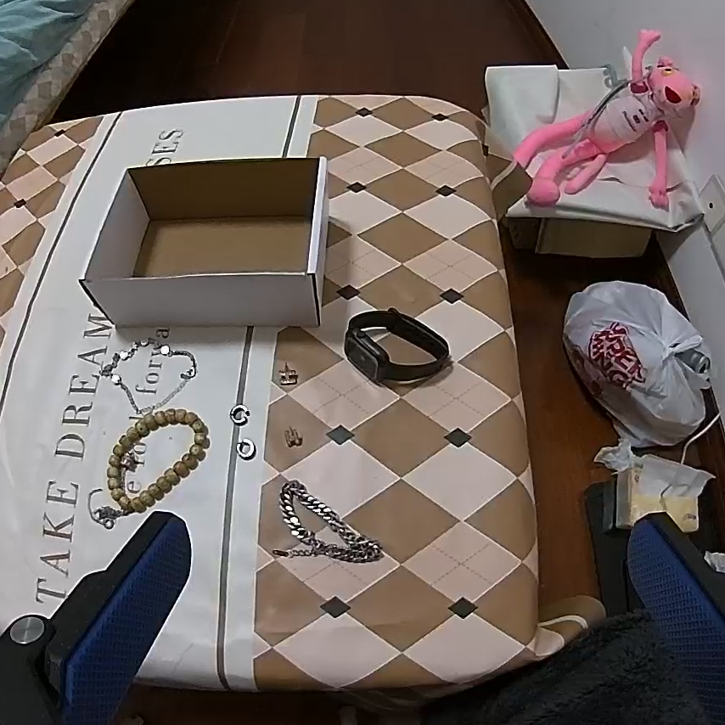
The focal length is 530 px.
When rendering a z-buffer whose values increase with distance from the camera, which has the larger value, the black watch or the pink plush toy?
The pink plush toy
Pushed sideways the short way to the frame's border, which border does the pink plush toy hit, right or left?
Right
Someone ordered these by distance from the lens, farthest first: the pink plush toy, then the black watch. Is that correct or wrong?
Correct
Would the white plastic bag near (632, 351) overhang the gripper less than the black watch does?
No
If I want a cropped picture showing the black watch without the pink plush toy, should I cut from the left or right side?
Right
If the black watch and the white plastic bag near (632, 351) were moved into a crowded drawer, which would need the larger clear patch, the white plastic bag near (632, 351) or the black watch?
The white plastic bag
